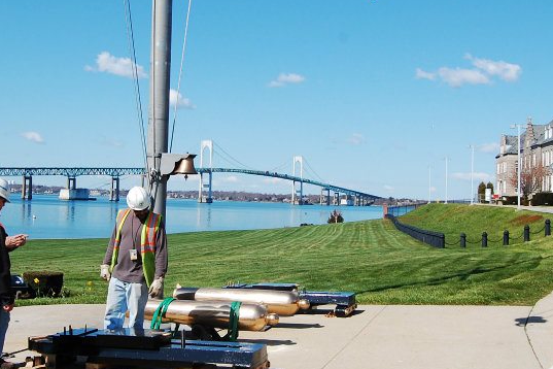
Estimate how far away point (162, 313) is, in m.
9.547
